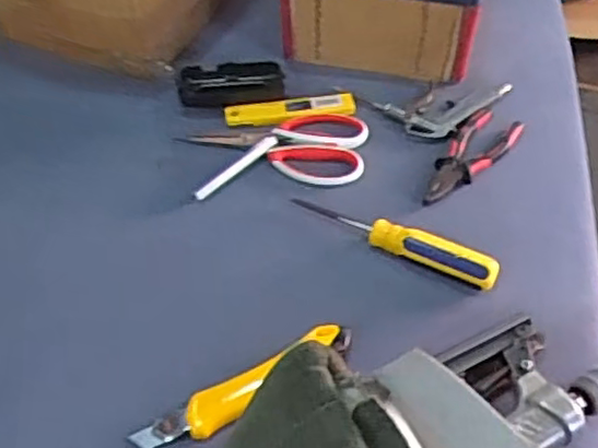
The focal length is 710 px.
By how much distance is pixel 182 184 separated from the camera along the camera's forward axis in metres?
0.69

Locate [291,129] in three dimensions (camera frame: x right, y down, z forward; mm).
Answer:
(-8, -98, 739)

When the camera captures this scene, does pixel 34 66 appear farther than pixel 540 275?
Yes

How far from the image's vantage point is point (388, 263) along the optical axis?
2.051 feet

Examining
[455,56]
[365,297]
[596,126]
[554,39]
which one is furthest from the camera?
[596,126]

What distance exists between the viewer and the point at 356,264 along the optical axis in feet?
2.05

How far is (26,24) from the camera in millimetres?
824

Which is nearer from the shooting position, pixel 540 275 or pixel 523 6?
pixel 540 275

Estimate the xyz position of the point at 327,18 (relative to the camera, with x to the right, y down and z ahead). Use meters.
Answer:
(0.031, -0.226, 0.782)

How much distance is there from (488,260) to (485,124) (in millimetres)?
198

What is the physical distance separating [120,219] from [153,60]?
0.723 feet

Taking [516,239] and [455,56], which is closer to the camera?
[516,239]

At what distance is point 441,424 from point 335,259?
0.30 meters

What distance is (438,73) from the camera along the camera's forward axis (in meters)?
0.79

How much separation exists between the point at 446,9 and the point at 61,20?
0.41 meters

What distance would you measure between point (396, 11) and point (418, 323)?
0.35 m

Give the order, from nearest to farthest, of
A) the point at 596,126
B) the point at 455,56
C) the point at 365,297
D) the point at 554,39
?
the point at 365,297 < the point at 455,56 < the point at 554,39 < the point at 596,126

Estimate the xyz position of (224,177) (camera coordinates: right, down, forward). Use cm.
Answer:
(-7.1, -4.5, 68.9)

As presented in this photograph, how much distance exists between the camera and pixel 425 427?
344 millimetres

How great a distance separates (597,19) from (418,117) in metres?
1.51

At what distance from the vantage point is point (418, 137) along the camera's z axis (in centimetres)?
73.2

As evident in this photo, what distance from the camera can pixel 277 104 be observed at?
757 millimetres

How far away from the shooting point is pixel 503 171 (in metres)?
0.70
